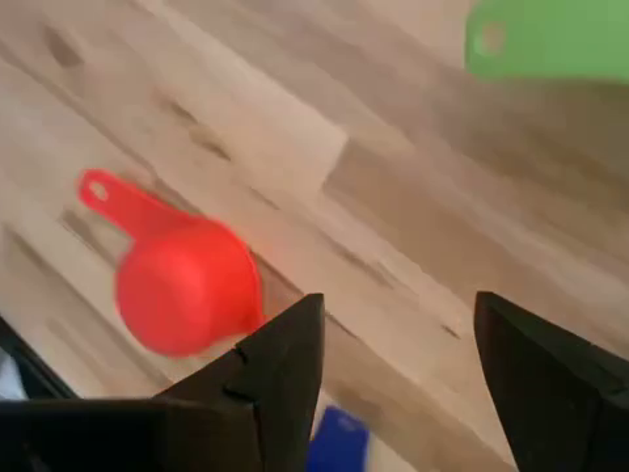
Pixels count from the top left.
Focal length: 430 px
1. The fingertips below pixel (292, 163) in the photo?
Yes
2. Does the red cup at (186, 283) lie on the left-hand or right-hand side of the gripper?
Left
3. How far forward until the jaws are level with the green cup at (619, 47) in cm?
4.7 centimetres
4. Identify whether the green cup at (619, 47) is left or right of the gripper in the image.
Right
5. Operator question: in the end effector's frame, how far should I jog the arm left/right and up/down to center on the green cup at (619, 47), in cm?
Right by 6.8 centimetres, then up by 6.4 centimetres
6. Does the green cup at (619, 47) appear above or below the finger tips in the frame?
Above
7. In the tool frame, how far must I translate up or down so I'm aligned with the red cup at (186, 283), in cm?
Down by 4.2 centimetres
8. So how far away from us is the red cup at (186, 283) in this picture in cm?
21.4 centimetres
